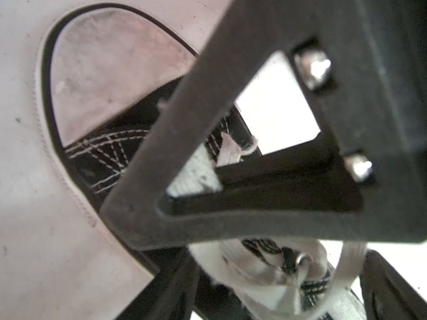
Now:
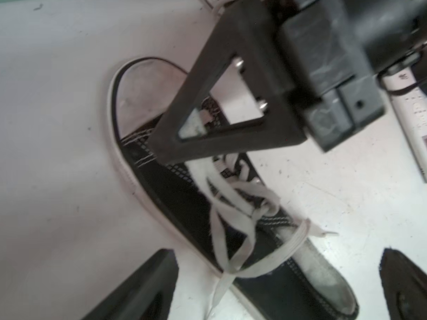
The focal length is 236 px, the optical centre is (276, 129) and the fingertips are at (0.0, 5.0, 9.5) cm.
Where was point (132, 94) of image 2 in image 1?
[78, 71]
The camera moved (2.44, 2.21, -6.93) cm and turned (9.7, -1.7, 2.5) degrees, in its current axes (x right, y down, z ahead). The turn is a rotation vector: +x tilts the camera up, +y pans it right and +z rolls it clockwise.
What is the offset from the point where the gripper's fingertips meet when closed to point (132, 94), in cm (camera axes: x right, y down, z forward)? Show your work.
Match in image 1: (78, 71)
Lens distortion: small
With the camera's turn undone = (78, 71) rotated by (-9.7, 1.7, -2.5) degrees = (93, 121)
Shift in x = 93 - 132 = -39 px
Pixels from centre = 93 - 276 = -183 px
Depth = (focal length × move right - pixels from centre × move ahead) / shift = (236 × 2.44 - (-183) × (-6.93)) / (-39) = (575.84 - 1268.19) / (-39) = -692.35 / (-39) = 17.8 cm
Right of the camera = (x - centre x) × depth / focal length = (132 - 276) × 17.8 / 236 = -10.9 cm
Down from the camera = (y - centre y) × depth / focal length = (94 - 129) × 17.8 / 236 = -2.6 cm
Offset = (right, down, depth) - fingertips = (-10.9, -2.6, 17.8) - (0.0, 5.0, 9.5) = (-10.9, -7.6, 8.3) cm
Between the fingers? no
